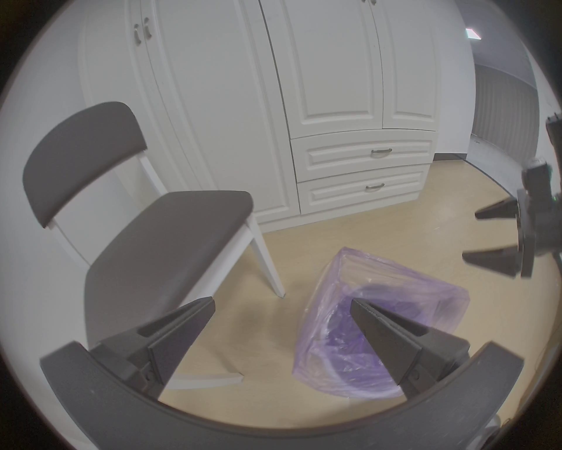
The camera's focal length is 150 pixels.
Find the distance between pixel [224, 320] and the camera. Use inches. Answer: 20.1 in
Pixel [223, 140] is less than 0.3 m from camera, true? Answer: No
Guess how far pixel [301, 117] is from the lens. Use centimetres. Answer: 45.9 cm
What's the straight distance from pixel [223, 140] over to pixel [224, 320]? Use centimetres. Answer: 67.6 cm
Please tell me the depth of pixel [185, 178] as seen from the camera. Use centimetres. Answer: 55.6 cm
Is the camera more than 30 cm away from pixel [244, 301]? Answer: Yes
